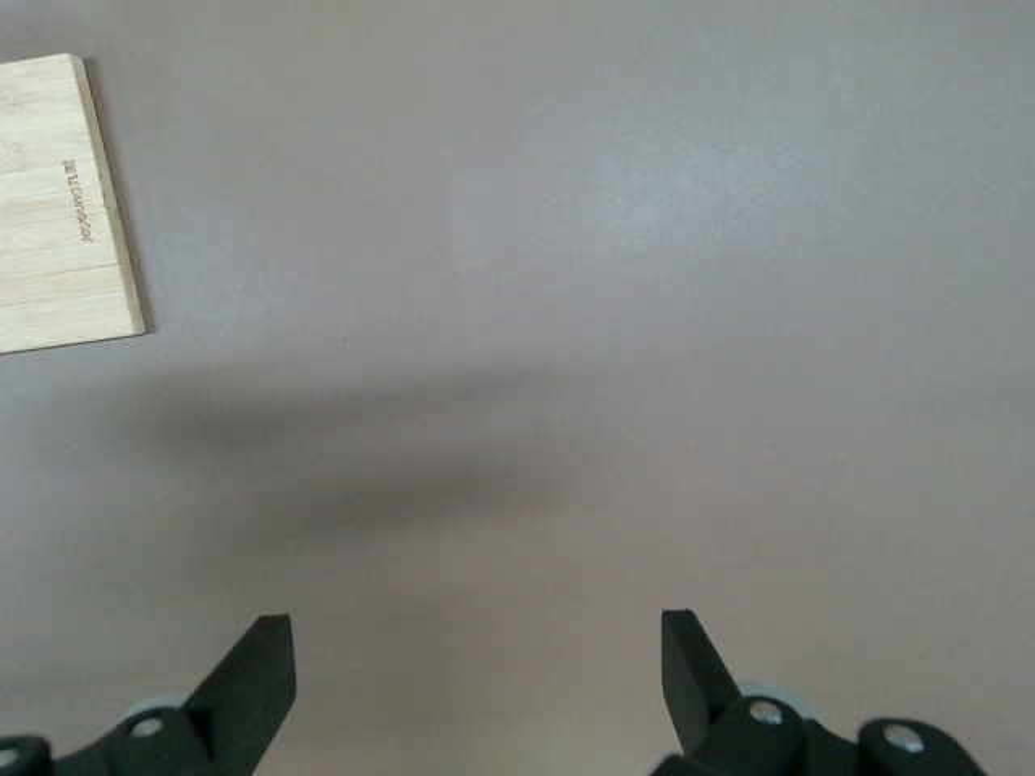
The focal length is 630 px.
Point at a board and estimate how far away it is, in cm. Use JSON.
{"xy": [67, 274], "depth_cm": 55.1}
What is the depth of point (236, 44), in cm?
52.1
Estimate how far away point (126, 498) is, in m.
0.61
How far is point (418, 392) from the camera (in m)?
0.56
